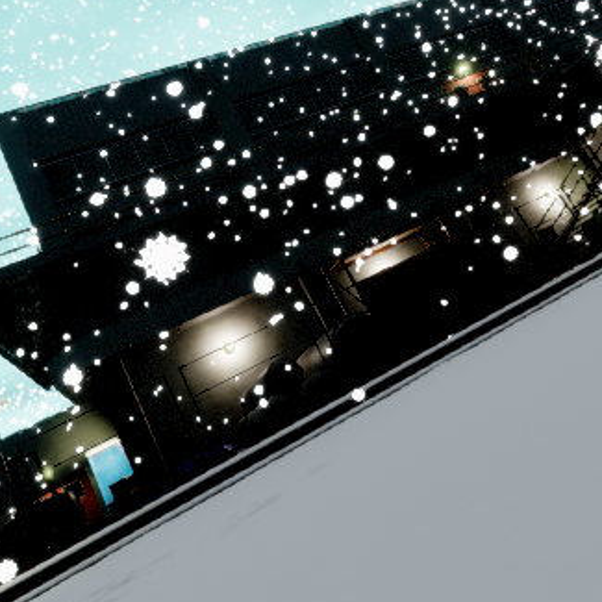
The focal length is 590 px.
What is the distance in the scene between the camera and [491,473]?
2283 millimetres

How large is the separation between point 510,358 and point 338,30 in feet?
81.6

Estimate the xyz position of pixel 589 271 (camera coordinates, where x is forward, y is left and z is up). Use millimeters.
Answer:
(12094, -5951, 674)

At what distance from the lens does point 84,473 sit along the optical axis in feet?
89.3

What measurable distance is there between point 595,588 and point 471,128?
90.7 ft

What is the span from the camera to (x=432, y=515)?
7.12ft

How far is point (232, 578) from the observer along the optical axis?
115 inches

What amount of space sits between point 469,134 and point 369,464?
25304mm

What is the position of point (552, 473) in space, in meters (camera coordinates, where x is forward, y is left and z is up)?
(1.90, -0.78, -0.52)

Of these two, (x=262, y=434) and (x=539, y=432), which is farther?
(x=262, y=434)

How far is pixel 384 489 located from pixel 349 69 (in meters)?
26.0

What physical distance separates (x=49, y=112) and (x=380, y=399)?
62.6 ft

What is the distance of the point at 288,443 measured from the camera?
9942 mm

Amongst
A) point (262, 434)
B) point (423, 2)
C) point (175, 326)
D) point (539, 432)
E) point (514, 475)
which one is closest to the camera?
point (514, 475)

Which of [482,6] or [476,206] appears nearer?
[476,206]

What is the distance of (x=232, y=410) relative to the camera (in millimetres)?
21200

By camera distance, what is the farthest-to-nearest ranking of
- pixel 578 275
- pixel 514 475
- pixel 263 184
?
pixel 263 184
pixel 578 275
pixel 514 475

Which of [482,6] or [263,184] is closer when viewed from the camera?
[263,184]

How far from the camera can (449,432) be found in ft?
11.7

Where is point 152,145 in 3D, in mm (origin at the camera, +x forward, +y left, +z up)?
(23294, 5934, 6353)

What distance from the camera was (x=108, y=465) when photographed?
25.5 m

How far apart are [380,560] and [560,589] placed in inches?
34.1

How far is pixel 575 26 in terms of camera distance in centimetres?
3005
